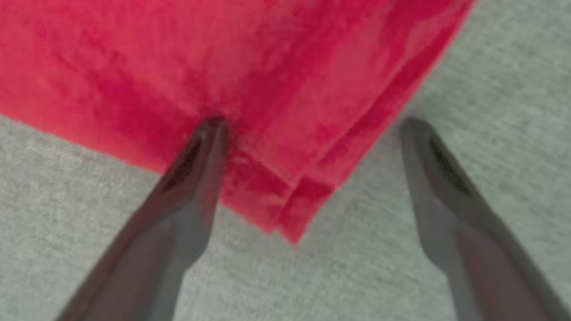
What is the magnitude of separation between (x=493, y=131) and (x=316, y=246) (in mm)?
51

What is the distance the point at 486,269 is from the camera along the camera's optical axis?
0.234 feet

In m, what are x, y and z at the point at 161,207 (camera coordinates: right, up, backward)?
(-0.022, -0.008, -0.082)

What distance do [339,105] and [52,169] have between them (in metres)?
0.070

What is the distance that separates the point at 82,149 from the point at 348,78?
6.3cm

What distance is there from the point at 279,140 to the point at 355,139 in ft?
0.053

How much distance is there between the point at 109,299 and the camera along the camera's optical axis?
2.72 inches

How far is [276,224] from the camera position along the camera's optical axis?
10.9 centimetres

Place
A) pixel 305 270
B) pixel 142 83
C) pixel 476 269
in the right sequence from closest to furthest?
pixel 476 269, pixel 142 83, pixel 305 270

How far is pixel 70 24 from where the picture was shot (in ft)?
0.286

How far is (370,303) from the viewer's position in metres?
0.126

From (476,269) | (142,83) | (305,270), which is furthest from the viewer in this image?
(305,270)

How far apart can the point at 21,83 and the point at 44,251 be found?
5.0cm

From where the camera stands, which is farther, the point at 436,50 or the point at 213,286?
the point at 213,286

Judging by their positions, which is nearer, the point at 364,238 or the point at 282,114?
the point at 282,114

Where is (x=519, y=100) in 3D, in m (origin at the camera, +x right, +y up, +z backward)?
(0.049, 0.013, -0.090)

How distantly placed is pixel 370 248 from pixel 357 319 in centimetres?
2.7

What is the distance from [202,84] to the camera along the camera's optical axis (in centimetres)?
9.3

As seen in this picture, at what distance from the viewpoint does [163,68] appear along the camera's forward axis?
0.299 feet

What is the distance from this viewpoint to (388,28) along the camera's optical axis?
0.080 meters

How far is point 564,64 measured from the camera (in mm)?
86

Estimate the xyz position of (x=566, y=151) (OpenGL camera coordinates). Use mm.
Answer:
(62, 2, -96)

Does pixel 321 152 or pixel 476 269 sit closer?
pixel 476 269
